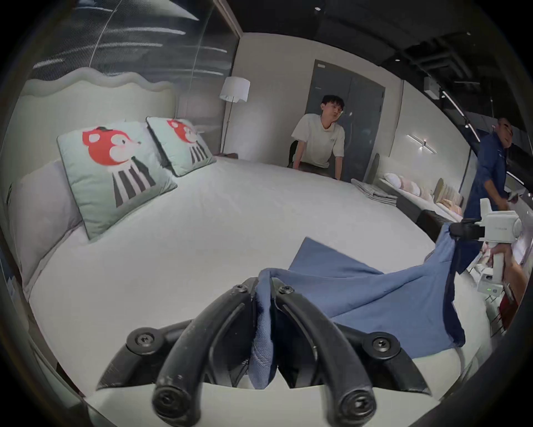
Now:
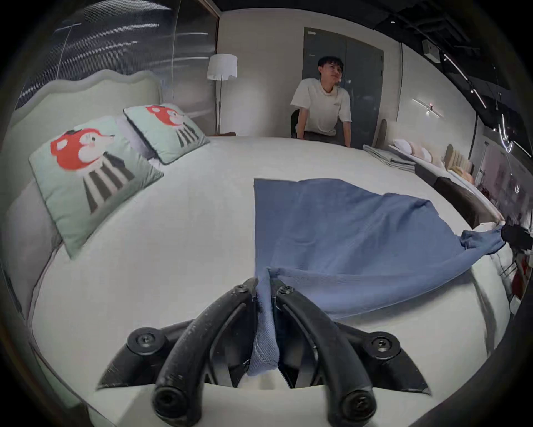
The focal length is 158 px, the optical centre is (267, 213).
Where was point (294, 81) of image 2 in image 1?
[297, 112]
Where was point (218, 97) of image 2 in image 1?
[226, 116]
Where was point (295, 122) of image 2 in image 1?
[293, 152]
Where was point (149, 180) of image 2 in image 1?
[166, 188]
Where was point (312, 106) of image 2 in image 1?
[310, 140]
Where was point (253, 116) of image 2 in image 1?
[256, 139]
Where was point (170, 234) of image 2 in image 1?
[188, 233]
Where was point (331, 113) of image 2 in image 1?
[326, 147]
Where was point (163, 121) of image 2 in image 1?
[180, 136]
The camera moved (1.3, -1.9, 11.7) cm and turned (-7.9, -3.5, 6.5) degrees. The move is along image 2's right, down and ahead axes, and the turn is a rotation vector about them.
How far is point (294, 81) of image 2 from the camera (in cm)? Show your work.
Match in image 1: (297, 112)
Lens distortion: too large to triangulate
Depth by eye ≈ 183.3 cm
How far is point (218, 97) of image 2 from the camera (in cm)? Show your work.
Match in image 1: (226, 116)
Lens distortion: too large to triangulate
Depth by eye ≈ 196.6 cm
